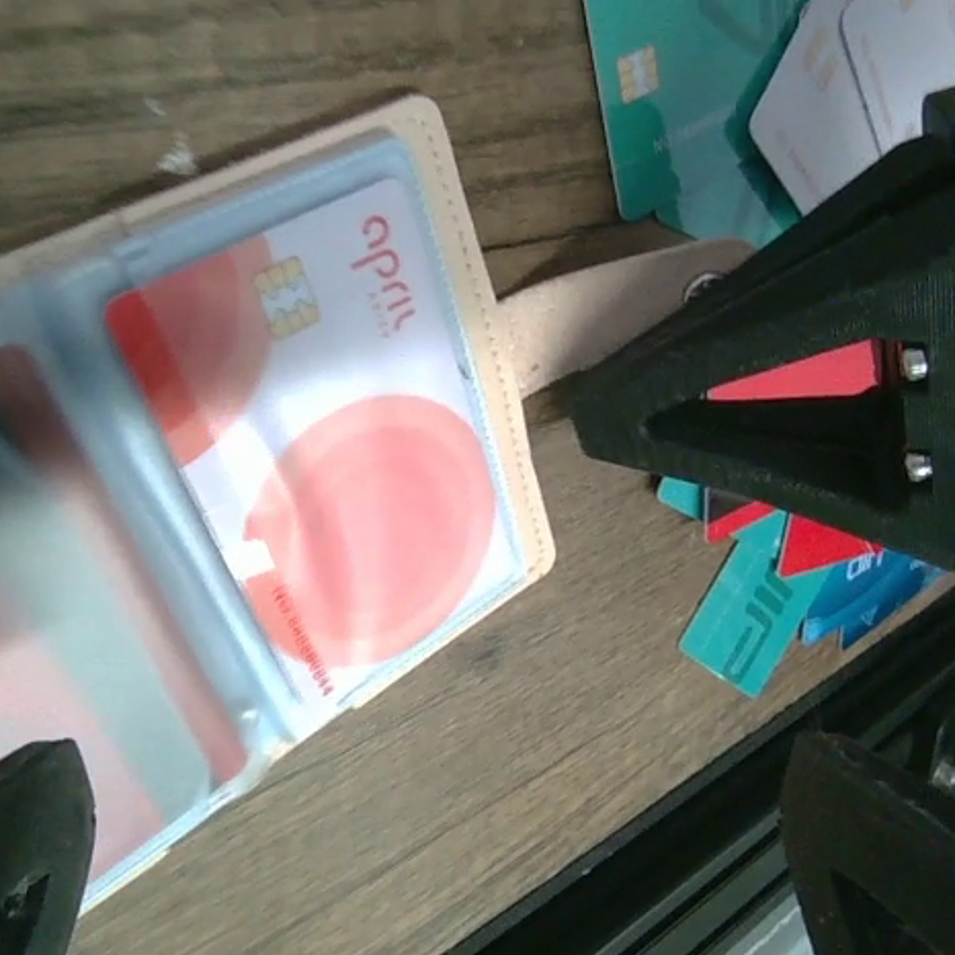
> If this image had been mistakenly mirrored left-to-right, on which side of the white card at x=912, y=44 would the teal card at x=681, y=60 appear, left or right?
right
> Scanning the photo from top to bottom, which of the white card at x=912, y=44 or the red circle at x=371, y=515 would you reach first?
the white card
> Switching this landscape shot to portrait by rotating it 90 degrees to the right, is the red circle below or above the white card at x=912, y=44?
above
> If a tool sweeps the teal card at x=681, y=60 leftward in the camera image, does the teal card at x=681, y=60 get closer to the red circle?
yes
